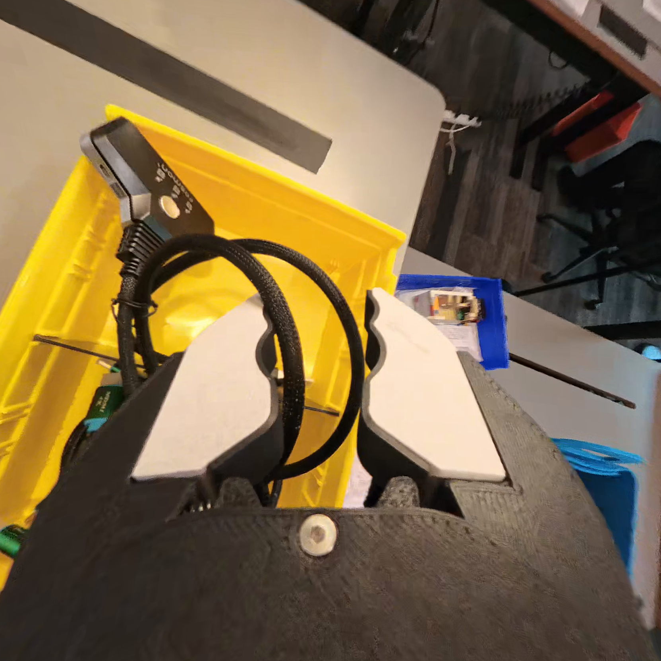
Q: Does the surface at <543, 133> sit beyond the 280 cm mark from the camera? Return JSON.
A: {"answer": false}
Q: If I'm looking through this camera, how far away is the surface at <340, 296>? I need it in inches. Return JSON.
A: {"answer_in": 5.2}
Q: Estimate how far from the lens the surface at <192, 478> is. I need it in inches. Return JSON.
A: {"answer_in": 2.5}
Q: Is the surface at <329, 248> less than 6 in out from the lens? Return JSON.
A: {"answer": false}
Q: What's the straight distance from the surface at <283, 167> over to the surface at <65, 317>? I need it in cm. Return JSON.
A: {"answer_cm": 23.7}
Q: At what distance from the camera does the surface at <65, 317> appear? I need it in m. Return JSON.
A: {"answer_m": 0.207}
